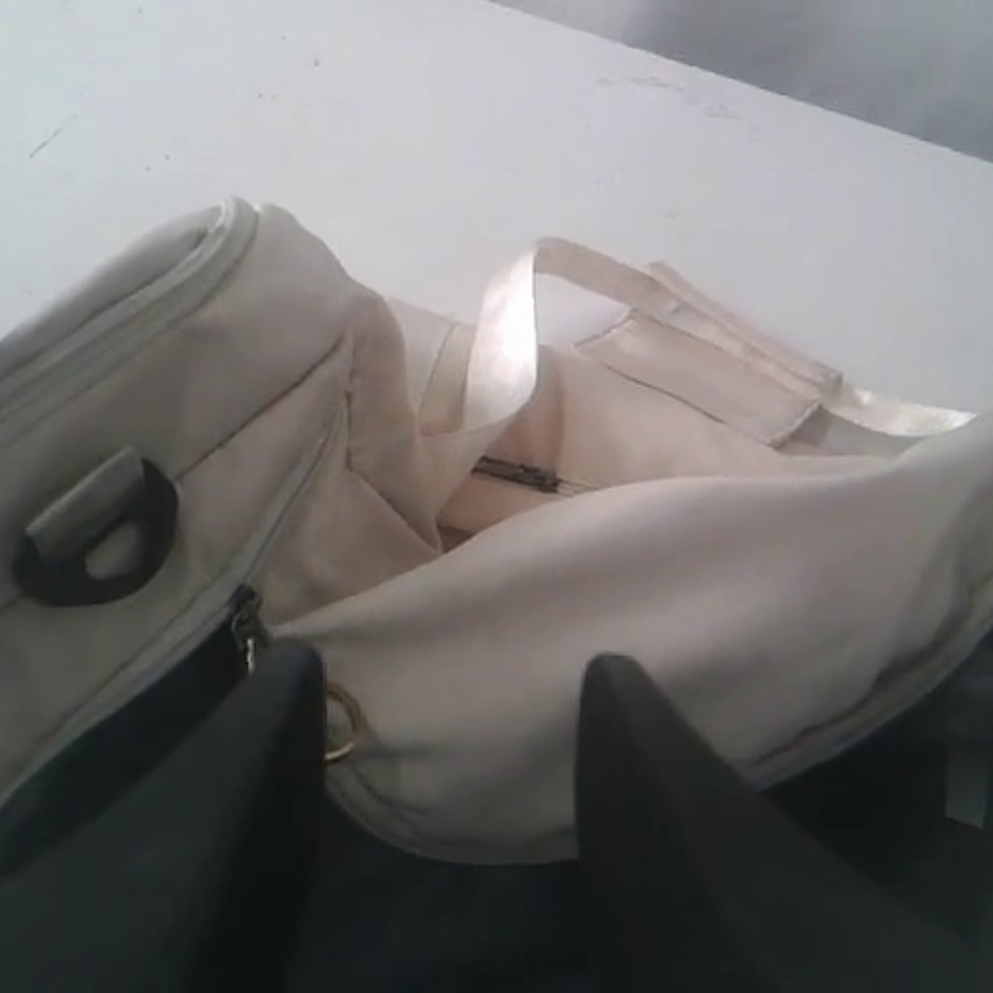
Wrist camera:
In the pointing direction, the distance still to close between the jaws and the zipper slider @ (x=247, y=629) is 17.2 centimetres.
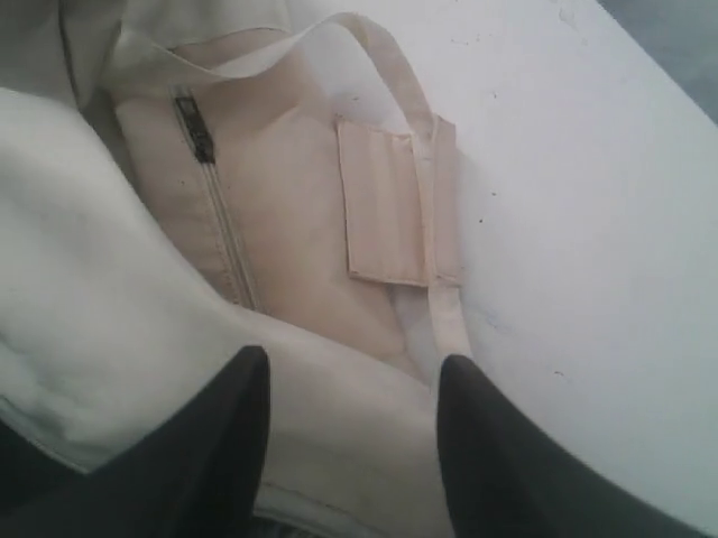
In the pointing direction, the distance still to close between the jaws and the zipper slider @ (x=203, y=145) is 20.4 centimetres.
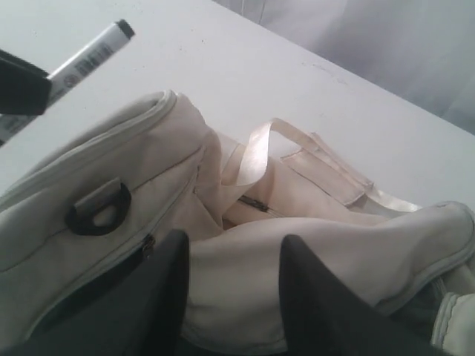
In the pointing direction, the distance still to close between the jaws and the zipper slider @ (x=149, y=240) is 15.9 centimetres.
